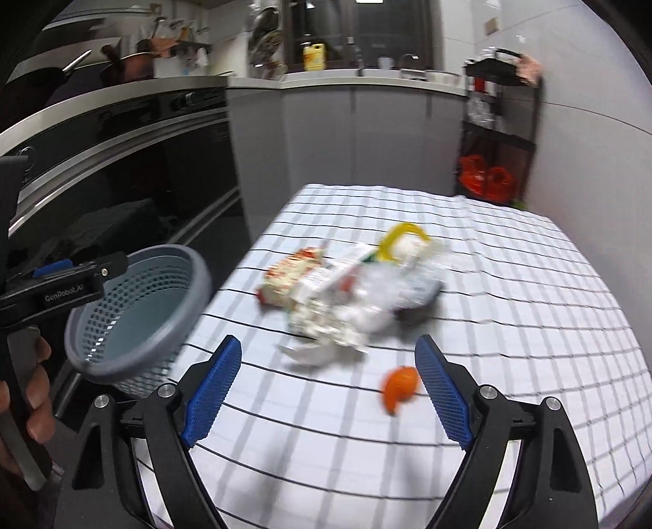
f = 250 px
- the point at [359, 220] camera range: 45.9 cm.
- camera depth of the point at [362, 169]: 123.1 cm.
- the point at [498, 300] depth: 27.4 cm.
- 3D distance between the point at [501, 286] and the point at [362, 169]: 107.1 cm.
- depth margin the point at [326, 141] over the point at [150, 273]: 78.5 cm.
- distance from camera to the point at [501, 286]: 29.6 cm.
- depth to the point at [389, 200]: 53.7 cm.
